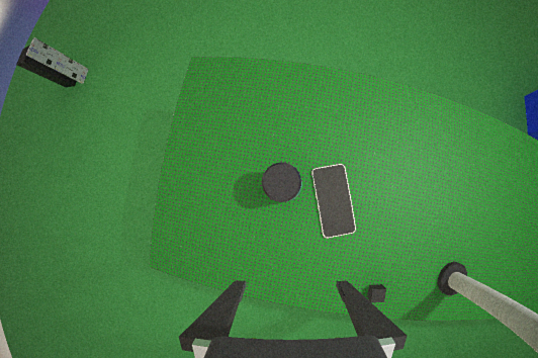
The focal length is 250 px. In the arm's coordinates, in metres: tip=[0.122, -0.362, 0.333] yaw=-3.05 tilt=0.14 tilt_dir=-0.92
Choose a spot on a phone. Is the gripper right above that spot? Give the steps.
Phone: pixel (334, 200)
Spot straight below the gripper: (299, 226)
Error right in the picture ~ 0.077 m
Error up in the picture ~ 0.058 m
Picture right, in the arm's axes = (cos(yaw), sin(yaw)) = (cos(-3.05), sin(-3.05)) = (-0.996, -0.091)
Picture up, in the arm's axes = (-sin(yaw), cos(yaw)) = (0.091, -0.996)
Move = error right * picture right + error up * picture up = 0.077 * (-0.996, -0.091) + 0.058 * (0.091, -0.996) = (-0.071, -0.065) m
Target = tip + move = (0.122, -0.362) + (-0.071, -0.065) = (0.051, -0.427) m
Length of the move = sqrt((-0.071)**2 + (-0.065)**2) = 0.096 m
Lined up (within 0.02 m)? 0.096 >= 0.02, so no
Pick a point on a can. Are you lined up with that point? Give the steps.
Can: pixel (281, 182)
Spot straight below the gripper: (299, 226)
Error right in the picture ~ -0.032 m
Error up in the picture ~ 0.091 m
Picture right, in the arm's axes = (cos(yaw), sin(yaw)) = (cos(-3.05), sin(-3.05)) = (-0.996, -0.091)
Picture up, in the arm's axes = (-sin(yaw), cos(yaw)) = (0.091, -0.996)
Move = error right * picture right + error up * picture up = -0.032 * (-0.996, -0.091) + 0.091 * (0.091, -0.996) = (0.040, -0.088) m
Target = tip + move = (0.122, -0.362) + (0.040, -0.088) = (0.162, -0.450) m
Length of the move = sqrt(0.040**2 + (-0.088)**2) = 0.097 m
Lined up (within 0.02 m)? 0.097 >= 0.02, so no
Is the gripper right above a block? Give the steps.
Block: pixel (376, 293)
Spot straight below the gripper: (299, 226)
Error right in the picture ~ 0.182 m
Error up in the picture ~ -0.154 m
Picture right, in the arm's axes = (cos(yaw), sin(yaw)) = (cos(-3.05), sin(-3.05)) = (-0.996, -0.091)
Picture up, in the arm's axes = (-sin(yaw), cos(yaw)) = (0.091, -0.996)
Move = error right * picture right + error up * picture up = 0.182 * (-0.996, -0.091) + (-0.154) * (0.091, -0.996) = (-0.195, 0.137) m
Target = tip + move = (0.122, -0.362) + (-0.195, 0.137) = (-0.073, -0.225) m
Length of the move = sqrt((-0.195)**2 + 0.137**2) = 0.238 m
Lined up (within 0.02 m)? 0.238 >= 0.02, so no
